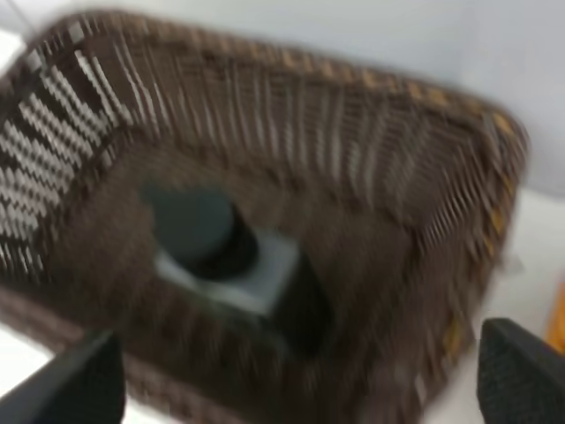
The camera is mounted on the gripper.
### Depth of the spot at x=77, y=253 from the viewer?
It's 457 mm away.

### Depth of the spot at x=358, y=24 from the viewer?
It's 367 mm away.

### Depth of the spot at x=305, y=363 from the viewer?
It's 387 mm away.

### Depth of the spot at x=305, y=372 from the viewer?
It's 385 mm away.

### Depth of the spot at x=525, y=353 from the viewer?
It's 101 mm away.

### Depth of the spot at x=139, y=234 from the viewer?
It's 456 mm away.

